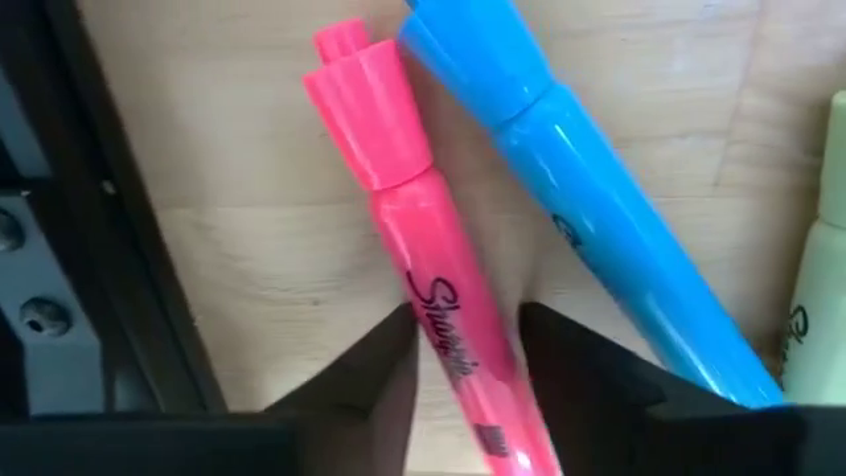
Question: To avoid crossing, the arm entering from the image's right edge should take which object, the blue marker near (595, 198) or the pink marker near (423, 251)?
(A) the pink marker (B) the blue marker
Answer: (B)

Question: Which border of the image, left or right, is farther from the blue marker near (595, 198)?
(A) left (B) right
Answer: (A)

